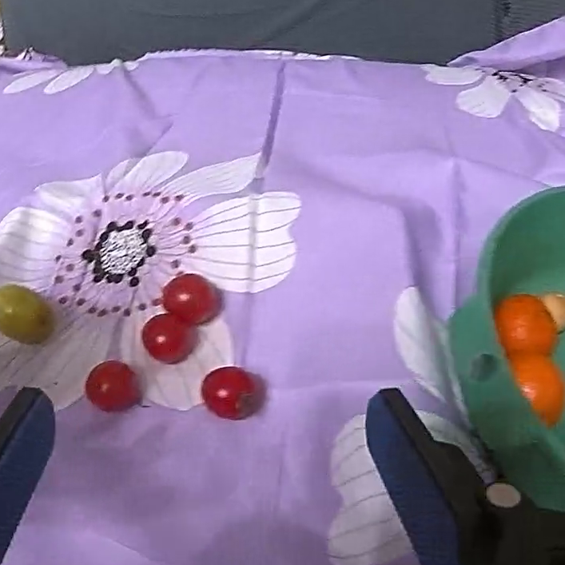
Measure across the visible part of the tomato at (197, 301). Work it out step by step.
Actual size ≈ 3.5 cm
Endpoints: (167, 283), (217, 313)
Apparent size = √((217 − 167)² + (313 − 283)²) = 58 px
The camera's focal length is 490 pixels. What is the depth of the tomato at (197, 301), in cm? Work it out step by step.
Distance = focal length × actual size / apparent size = 490 × 3.5 / 58 = 29.6 cm
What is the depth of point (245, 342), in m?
0.28
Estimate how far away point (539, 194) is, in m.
0.23
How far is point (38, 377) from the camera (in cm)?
28.1
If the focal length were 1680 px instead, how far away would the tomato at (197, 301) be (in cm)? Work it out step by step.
Distance = focal length × actual size / apparent size = 1680 × 3.5 / 58 = 101.4 cm
